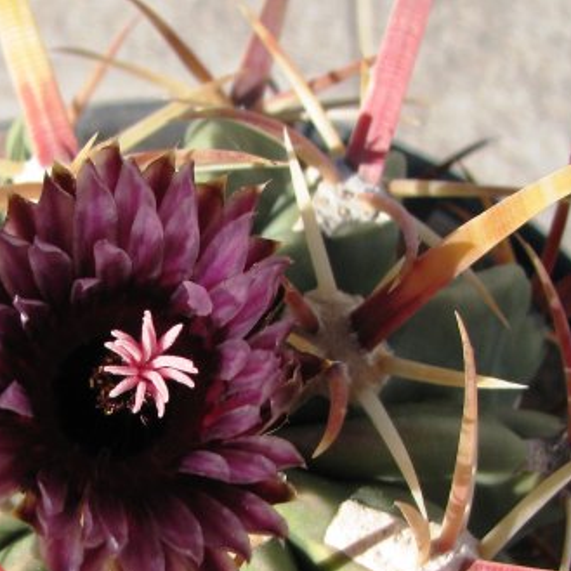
### Depth of the purple petal at (x=92, y=214) from the viewer?
about 0.206 m

### Depth of the flower center at (x=120, y=389) from the viewer?
about 0.207 m

### Determine the physical width of the flower center at (x=120, y=389).
about 0.017 m

### Give me the direct distance from the purple petal at (x=92, y=214) to the flower center at (x=120, y=389).
about 0.018 m

